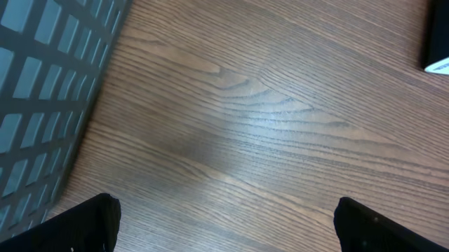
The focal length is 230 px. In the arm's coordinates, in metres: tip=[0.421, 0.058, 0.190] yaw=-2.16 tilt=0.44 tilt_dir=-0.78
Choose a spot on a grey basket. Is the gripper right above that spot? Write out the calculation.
Grey basket: at (59, 32)
Where the gripper would land: (210, 148)
Error right in the picture ≈ -0.104 m
Error up in the picture ≈ 0.093 m
Picture right, in the arm's axes = (cos(yaw), sin(yaw)) = (cos(-2.16), sin(-2.16)) = (-0.556, -0.831)
Picture up, in the arm's axes = (-sin(yaw), cos(yaw)) = (0.831, -0.556)
Move = error right × picture right + error up × picture up = -0.104 × (-0.556, -0.831) + 0.093 × (0.831, -0.556) = (0.135, 0.035) m
Target = tip + move = (0.421, 0.058) + (0.135, 0.035) = (0.556, 0.093) m
Distance to move = √(0.135² + 0.035²) = 0.139 m
Lined up (within 0.02 m)? 0.139 ≥ 0.02, so no
